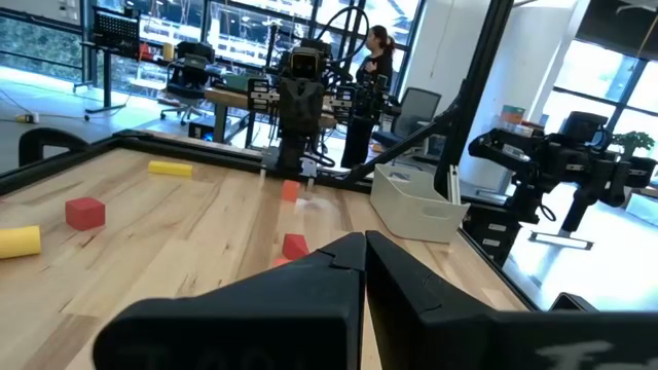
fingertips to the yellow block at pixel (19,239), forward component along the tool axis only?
approx. 8 inches

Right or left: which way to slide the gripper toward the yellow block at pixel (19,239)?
left

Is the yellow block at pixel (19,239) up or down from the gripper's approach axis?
down

